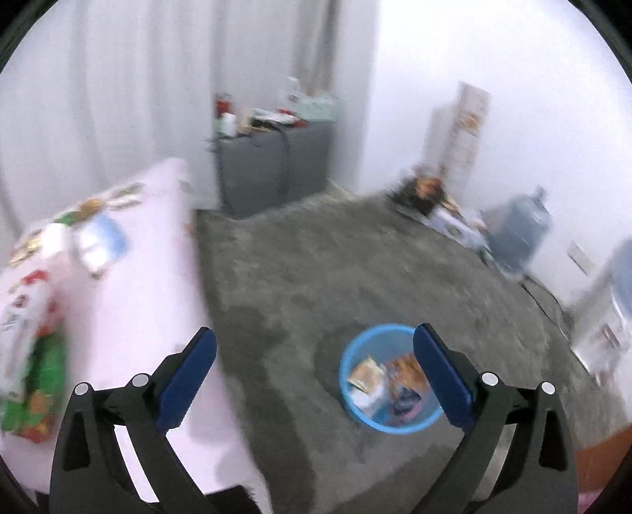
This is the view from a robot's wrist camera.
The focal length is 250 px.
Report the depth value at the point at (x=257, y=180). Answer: Approximately 1.071 metres
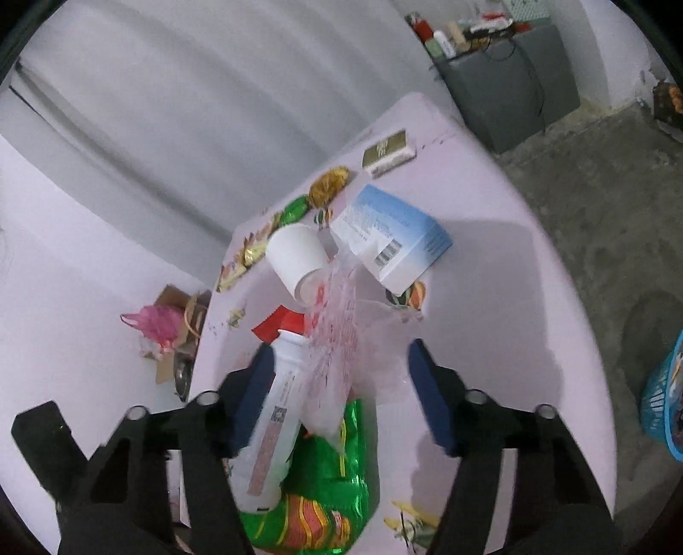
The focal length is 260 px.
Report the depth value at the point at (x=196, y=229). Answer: Approximately 1.207 metres
